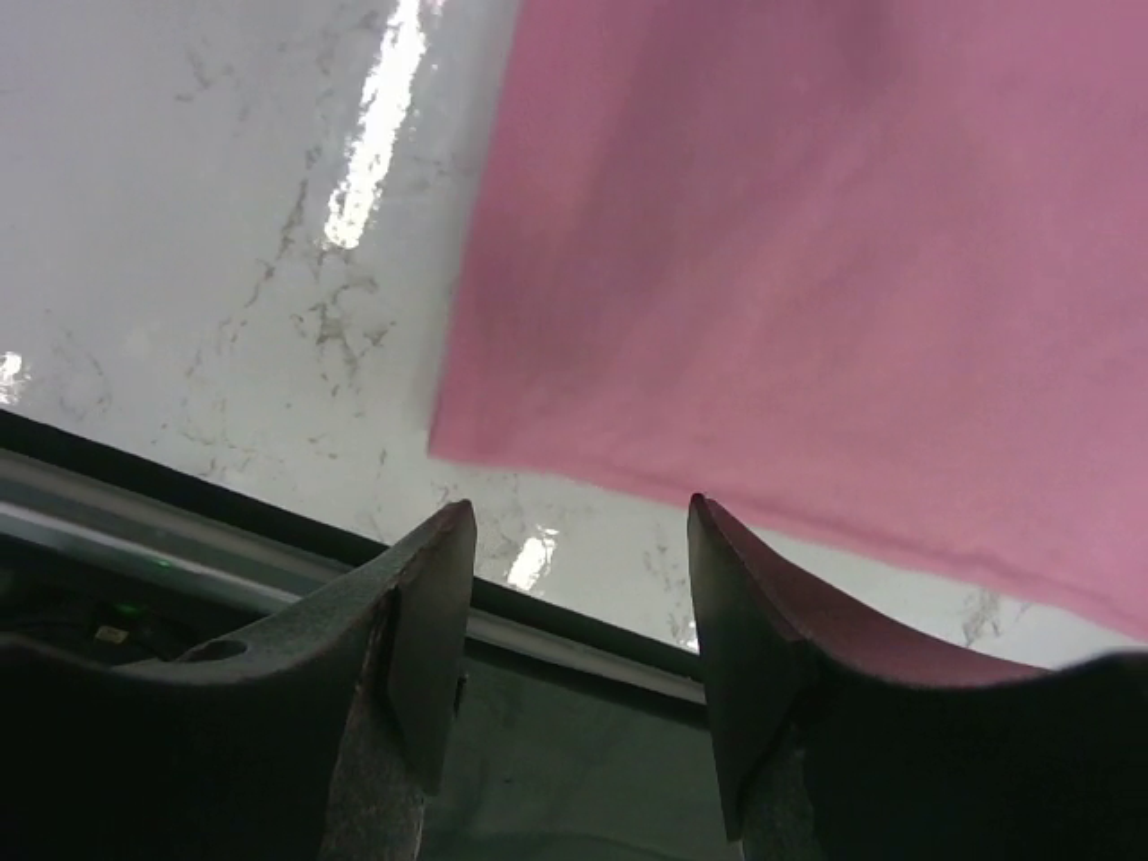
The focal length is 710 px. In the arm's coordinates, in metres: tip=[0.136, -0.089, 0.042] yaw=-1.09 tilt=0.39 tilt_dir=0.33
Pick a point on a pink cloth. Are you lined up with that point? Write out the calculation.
Pink cloth: at (808, 255)
Where the gripper would land: (568, 438)
Error right in the picture ≈ 0.055 m
Error up in the picture ≈ 0.047 m
Picture right, in the arm's axes = (cos(yaw), sin(yaw)) = (cos(-1.09), sin(-1.09)) = (0.462, -0.887)
Picture up, in the arm's axes = (-sin(yaw), cos(yaw)) = (0.887, 0.462)
Move = error right · picture right + error up · picture up = 0.055 · (0.462, -0.887) + 0.047 · (0.887, 0.462) = (0.067, -0.027) m
New position = tip + move = (0.136, -0.089) + (0.067, -0.027) = (0.203, -0.116) m
Distance to move = √(0.067² + (-0.027)²) = 0.072 m
Lined up (within 0.02 m)? 0.072 ≥ 0.02, so no
